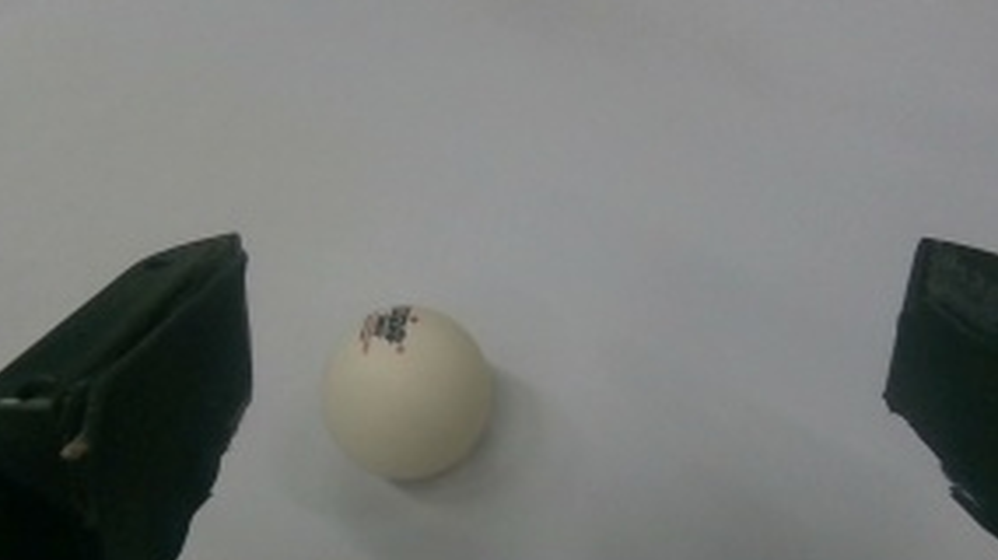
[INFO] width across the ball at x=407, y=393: 3.7 cm.
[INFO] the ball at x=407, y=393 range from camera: 16.3 cm.
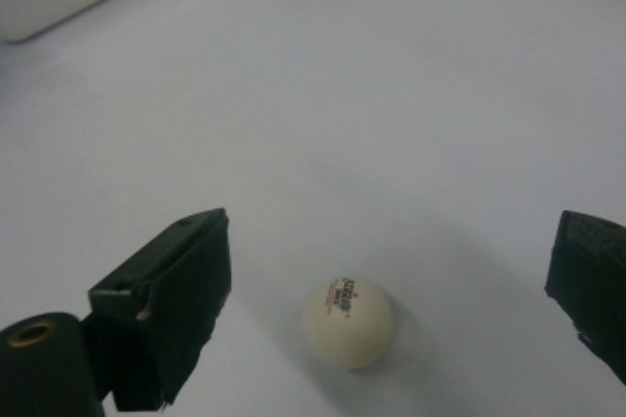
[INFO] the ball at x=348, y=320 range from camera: 15.2 cm.
